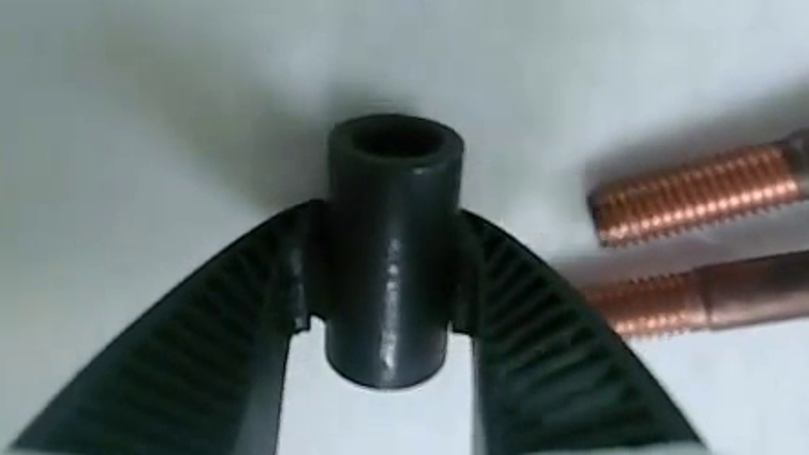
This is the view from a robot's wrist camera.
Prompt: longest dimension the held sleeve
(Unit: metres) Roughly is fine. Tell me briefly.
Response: About 0.04 m, I think.

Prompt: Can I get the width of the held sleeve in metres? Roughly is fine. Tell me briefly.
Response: Just about 0.02 m.

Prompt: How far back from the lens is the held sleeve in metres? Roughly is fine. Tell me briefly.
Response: 0.12 m, roughly.

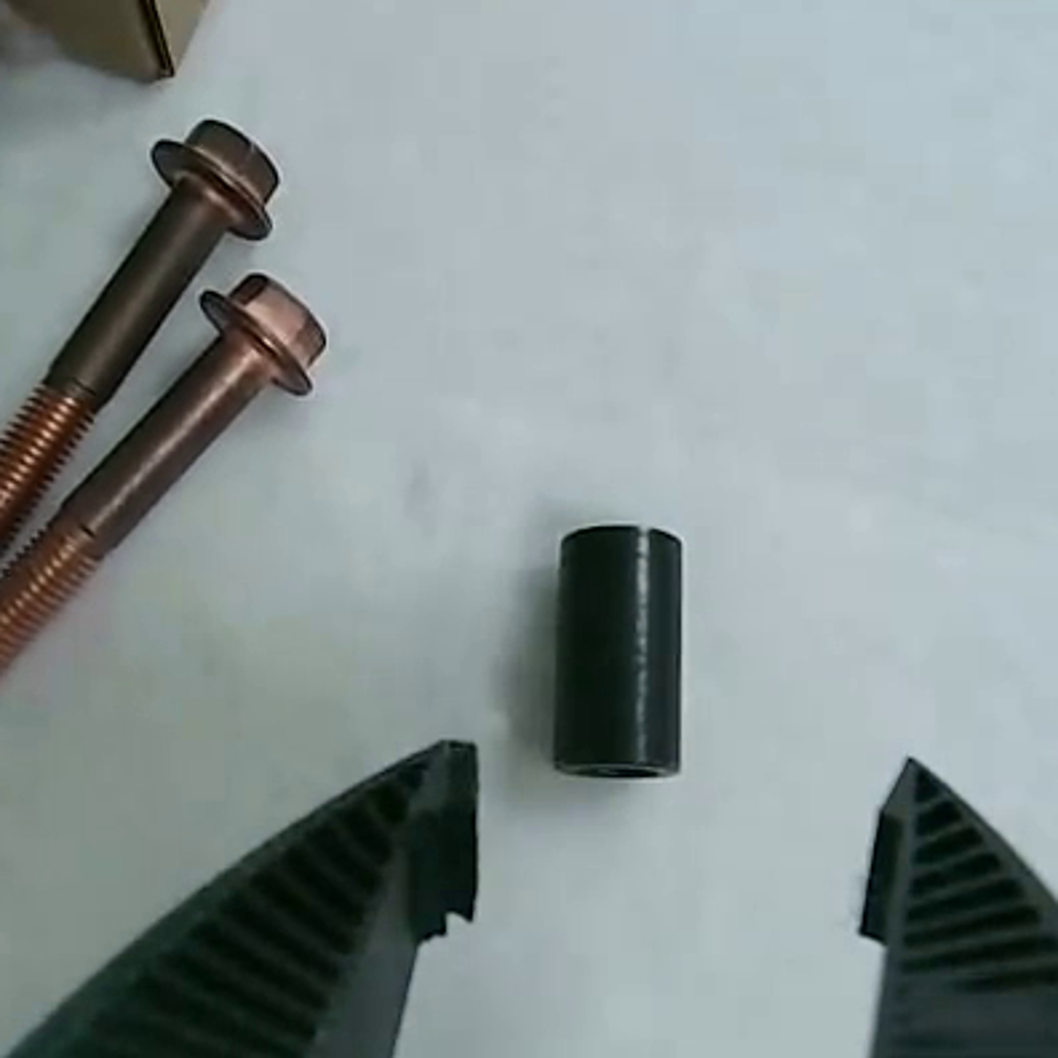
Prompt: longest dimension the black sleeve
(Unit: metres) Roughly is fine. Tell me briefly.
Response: About 0.03 m, I think.

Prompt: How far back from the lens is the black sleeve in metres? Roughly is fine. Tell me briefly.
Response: 0.16 m, roughly.

